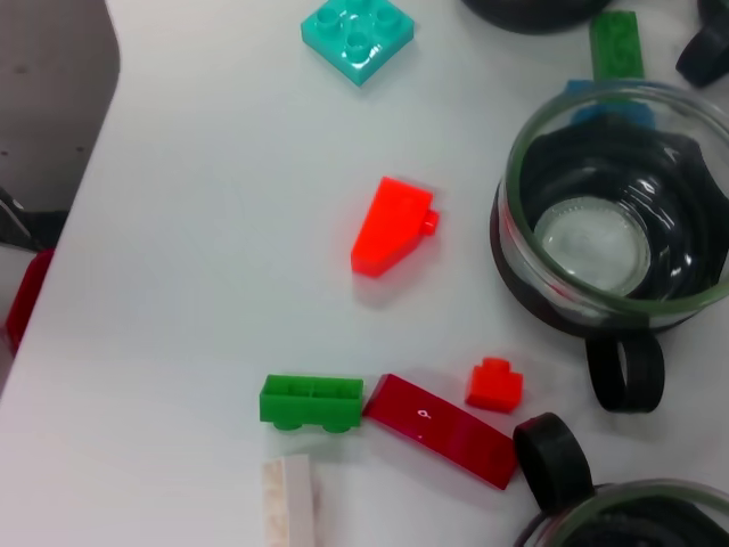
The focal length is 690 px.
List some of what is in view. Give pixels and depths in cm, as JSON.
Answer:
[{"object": "teal block", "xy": [355, 34], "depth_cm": 26.1}, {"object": "dark red bar", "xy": [439, 429], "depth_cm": 21.0}, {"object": "red wedge block", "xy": [390, 226], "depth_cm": 23.0}, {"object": "green block", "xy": [310, 401], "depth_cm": 20.9}]

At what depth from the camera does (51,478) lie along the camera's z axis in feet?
0.708

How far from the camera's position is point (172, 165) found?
0.253 m

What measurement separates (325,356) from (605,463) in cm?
9.4

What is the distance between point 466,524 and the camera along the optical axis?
210 millimetres

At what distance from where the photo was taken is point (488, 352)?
22.8 centimetres

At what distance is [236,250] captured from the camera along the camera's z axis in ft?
0.794

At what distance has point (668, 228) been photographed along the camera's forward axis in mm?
233

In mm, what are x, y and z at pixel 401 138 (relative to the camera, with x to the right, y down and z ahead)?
(11, -52, 256)

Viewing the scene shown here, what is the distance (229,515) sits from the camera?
0.211 meters

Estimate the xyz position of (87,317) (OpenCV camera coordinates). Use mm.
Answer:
(-95, 13, 234)

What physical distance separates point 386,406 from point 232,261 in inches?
2.95

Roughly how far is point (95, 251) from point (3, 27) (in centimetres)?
49.0

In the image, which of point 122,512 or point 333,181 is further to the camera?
point 333,181

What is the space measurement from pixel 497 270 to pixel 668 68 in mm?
107

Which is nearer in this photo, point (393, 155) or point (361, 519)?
point (361, 519)

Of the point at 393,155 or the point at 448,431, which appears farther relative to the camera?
the point at 393,155

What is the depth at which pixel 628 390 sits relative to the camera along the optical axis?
20.1cm
